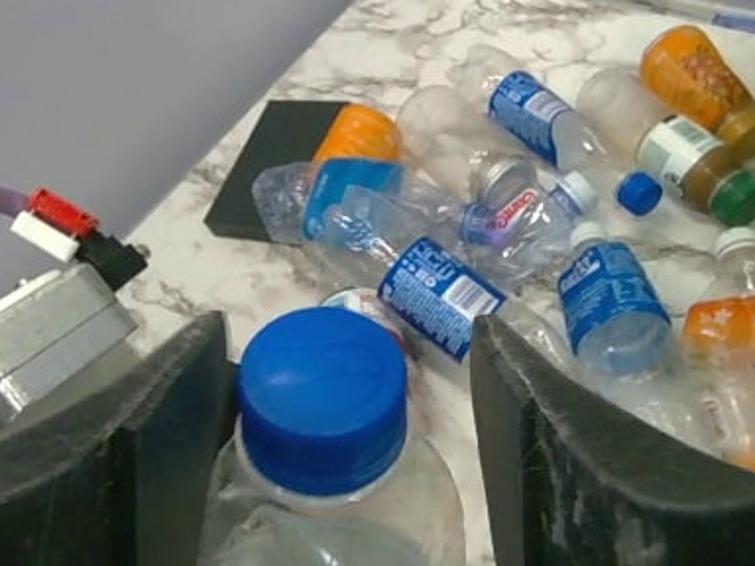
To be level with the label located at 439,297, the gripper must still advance 22.2 cm.
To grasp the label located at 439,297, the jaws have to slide right.
